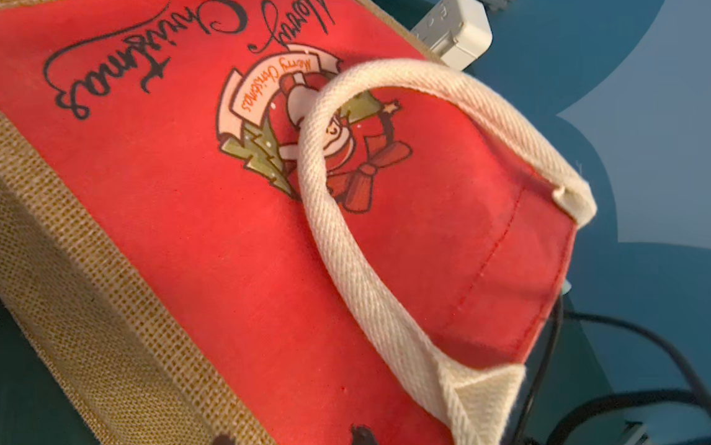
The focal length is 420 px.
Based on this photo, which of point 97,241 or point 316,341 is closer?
point 97,241

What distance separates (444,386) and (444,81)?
0.494 ft

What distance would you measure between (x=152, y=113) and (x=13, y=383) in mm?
185

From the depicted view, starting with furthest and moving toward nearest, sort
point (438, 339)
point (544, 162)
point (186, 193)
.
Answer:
point (544, 162)
point (438, 339)
point (186, 193)

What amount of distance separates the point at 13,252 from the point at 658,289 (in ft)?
2.474

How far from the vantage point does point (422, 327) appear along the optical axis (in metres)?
0.174

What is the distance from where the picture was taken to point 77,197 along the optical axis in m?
0.118

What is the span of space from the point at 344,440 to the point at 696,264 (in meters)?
0.662

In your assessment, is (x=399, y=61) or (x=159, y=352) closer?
(x=159, y=352)

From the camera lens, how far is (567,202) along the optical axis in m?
0.242

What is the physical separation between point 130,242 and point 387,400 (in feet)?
0.325

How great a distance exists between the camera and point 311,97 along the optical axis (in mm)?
215

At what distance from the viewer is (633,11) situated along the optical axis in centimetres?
61.9

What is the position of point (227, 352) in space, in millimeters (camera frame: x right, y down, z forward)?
(-41, 38, 130)

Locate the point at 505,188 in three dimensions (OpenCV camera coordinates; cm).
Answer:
(7.8, -1.8, 23.7)

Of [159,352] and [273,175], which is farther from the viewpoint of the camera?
[273,175]

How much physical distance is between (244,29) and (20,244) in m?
0.139

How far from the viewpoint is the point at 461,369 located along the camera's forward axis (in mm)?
155

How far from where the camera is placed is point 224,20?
0.195 metres

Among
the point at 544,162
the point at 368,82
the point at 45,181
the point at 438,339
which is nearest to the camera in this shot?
the point at 45,181

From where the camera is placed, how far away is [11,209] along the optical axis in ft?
0.376

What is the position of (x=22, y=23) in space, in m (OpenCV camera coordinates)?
(-0.118, -0.066, 0.125)

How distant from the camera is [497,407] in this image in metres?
0.152
